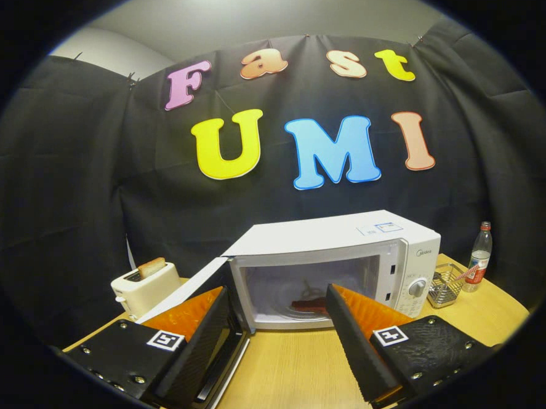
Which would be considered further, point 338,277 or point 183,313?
point 338,277

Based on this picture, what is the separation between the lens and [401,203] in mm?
650

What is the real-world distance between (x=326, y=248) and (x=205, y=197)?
1.948ft

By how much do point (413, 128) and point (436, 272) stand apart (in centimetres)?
62.5

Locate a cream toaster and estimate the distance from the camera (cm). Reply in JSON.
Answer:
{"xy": [144, 285], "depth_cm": 38.3}

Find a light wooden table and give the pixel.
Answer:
[295,368]

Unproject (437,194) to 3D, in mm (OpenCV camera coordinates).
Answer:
(651, -52, 604)

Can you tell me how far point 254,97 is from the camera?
731 millimetres

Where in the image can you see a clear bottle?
(479, 254)

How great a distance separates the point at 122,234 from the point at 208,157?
583mm

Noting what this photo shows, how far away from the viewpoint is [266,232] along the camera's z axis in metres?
0.456

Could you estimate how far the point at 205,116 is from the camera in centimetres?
75.9

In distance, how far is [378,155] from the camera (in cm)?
66.0

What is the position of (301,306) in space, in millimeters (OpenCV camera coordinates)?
(61, 253, 381)

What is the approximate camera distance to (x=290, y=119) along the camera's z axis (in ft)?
2.318

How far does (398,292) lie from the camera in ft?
0.867

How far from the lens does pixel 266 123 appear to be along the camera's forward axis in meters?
0.724

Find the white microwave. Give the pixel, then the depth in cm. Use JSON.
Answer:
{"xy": [344, 251], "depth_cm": 28.4}

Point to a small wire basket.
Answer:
(445,285)

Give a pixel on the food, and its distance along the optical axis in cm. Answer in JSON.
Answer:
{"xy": [307, 304], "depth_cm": 38.6}

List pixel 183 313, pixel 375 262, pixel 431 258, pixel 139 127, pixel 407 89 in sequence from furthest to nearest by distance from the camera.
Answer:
pixel 139 127, pixel 407 89, pixel 375 262, pixel 431 258, pixel 183 313

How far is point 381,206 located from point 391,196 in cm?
6.1

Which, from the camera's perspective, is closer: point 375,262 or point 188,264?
point 375,262
